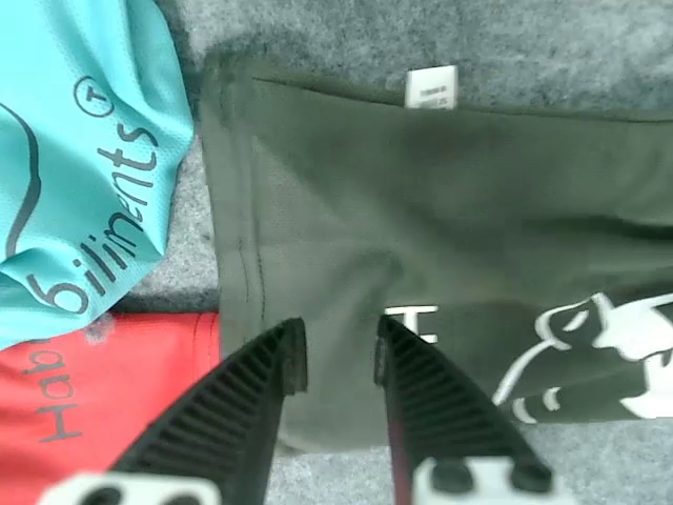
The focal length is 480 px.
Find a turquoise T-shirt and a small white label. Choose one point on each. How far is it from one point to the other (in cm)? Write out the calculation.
Turquoise T-shirt: at (74, 168), depth ≈ 16.5 cm
Small white label: at (433, 86), depth ≈ 17.4 cm
Difference in the image plane ≈ 12.9 cm
Depth difference = 17.4 - 16.5 = 0.9 cm
Total distance = √(difference in the image plane² + depth difference²) = √(12.9² + 0.9²) = 12.9 cm
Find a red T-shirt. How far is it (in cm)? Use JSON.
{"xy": [106, 389], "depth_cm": 19.5}
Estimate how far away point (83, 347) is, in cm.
18.9
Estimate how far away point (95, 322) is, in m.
0.19
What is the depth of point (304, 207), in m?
0.19
